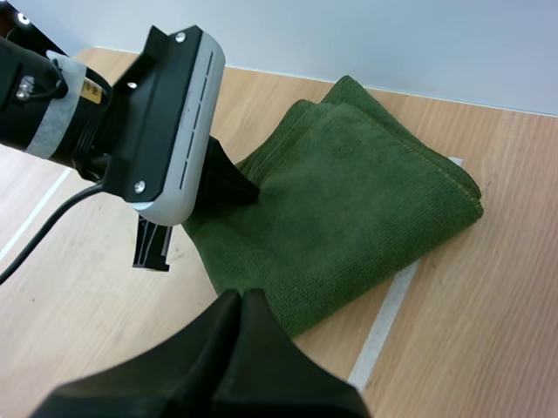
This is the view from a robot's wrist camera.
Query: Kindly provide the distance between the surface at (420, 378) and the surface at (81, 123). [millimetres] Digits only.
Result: 267
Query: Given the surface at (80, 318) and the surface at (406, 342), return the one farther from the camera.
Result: surface at (80, 318)
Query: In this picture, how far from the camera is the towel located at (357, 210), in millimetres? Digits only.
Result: 249
